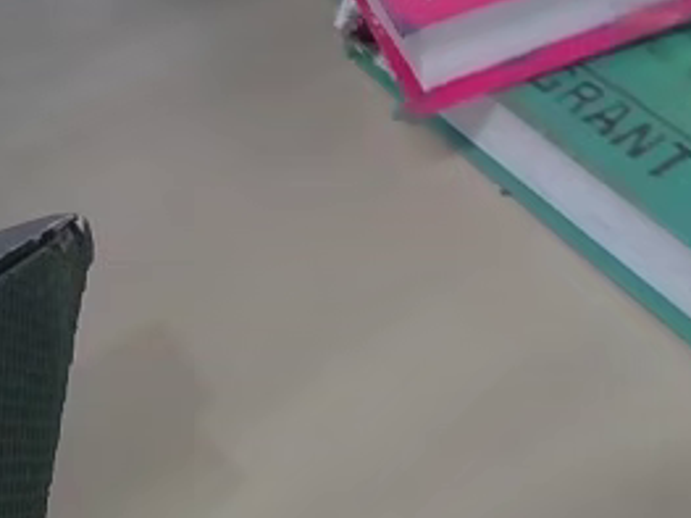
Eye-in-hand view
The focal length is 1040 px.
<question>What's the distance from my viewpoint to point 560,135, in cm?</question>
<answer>26.2 cm</answer>
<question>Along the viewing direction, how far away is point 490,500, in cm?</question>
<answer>23.5 cm</answer>
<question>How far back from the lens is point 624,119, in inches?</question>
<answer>10.4 in</answer>
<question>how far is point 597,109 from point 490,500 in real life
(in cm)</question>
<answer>10.3 cm</answer>
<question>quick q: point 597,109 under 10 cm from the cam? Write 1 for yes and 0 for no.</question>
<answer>0</answer>
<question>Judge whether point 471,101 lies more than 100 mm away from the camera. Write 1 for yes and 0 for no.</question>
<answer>1</answer>
